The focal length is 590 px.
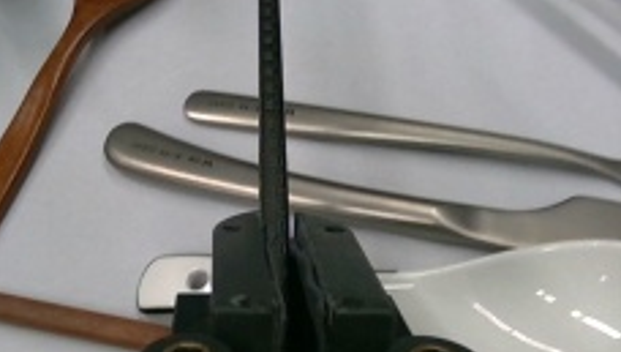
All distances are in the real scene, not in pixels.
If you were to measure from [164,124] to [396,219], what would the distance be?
83 millimetres

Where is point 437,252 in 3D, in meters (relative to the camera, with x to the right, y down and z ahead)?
(0.033, 0.020, 0.163)

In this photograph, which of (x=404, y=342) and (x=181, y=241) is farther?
(x=181, y=241)

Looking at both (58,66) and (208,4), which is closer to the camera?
(58,66)

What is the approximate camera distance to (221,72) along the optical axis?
20.8 centimetres

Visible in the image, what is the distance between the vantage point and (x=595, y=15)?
212 mm

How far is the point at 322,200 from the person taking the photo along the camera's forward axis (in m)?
0.170

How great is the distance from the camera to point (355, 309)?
0.072 meters

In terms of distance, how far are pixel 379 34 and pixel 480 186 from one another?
0.227 feet

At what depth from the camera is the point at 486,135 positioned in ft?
0.589

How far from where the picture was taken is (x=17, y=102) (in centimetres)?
20.6

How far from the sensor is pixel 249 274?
78 mm

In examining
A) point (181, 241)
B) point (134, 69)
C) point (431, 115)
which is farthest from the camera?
point (134, 69)

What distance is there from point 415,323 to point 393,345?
72 mm

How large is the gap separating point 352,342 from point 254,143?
0.121 metres

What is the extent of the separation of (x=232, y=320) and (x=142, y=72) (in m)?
0.160

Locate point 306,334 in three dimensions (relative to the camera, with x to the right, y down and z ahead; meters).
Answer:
(-0.001, 0.021, 0.079)

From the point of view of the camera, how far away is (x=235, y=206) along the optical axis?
17.5cm

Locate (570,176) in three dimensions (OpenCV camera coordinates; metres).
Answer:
(0.070, 0.000, 0.175)

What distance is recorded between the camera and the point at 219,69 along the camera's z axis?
0.209 meters

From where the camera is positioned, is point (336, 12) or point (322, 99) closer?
point (322, 99)

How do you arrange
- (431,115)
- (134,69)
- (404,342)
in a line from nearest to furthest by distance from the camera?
(404,342) < (431,115) < (134,69)
